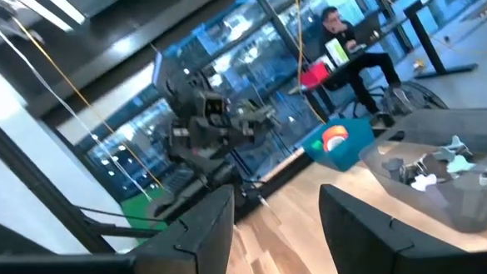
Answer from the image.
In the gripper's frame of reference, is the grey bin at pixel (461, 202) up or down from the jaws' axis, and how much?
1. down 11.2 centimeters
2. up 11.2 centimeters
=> 1.
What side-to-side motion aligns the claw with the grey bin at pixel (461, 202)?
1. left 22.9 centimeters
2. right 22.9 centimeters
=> 2.
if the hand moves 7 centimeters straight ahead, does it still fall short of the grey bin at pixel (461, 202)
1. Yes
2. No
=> 1.
